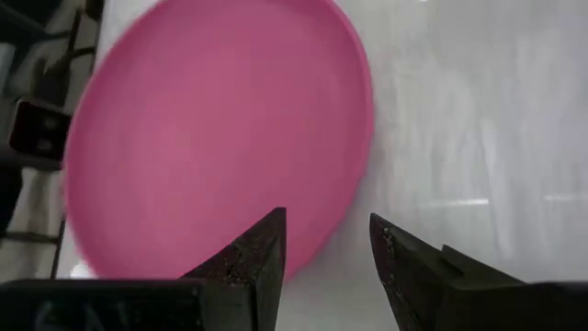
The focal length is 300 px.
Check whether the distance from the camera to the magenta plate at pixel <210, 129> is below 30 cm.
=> yes
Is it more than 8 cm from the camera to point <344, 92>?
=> yes
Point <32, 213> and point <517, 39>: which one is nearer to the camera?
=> point <517, 39>
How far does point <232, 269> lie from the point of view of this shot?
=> around 6.3 cm
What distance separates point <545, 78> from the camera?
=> around 13.2 cm
